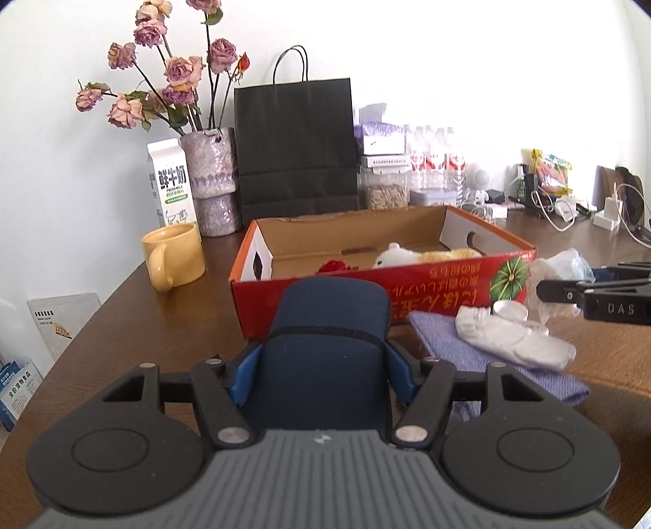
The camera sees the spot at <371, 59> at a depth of 63.0 cm.
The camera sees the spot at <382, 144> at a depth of 59.6 cm.
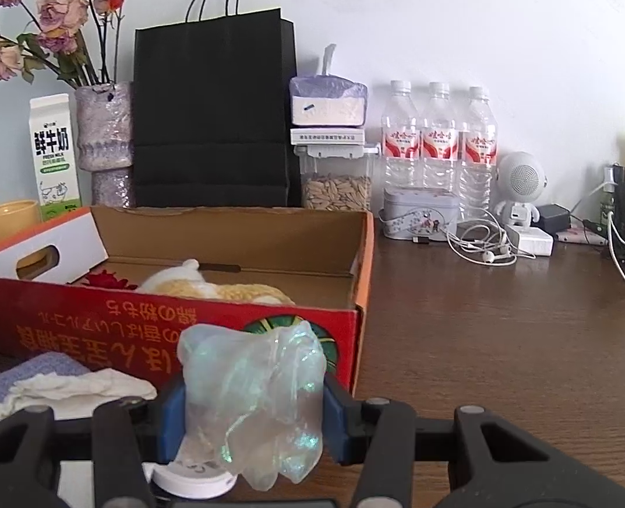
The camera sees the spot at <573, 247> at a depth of 60.0 cm.
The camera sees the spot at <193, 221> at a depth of 45.8 cm.
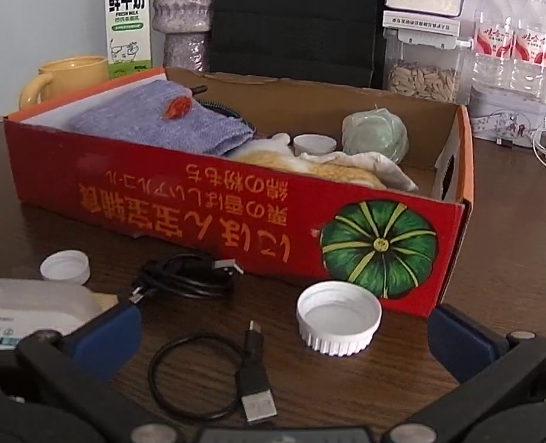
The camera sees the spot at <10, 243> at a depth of 27.3 cm.
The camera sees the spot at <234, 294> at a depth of 24.2 cm.
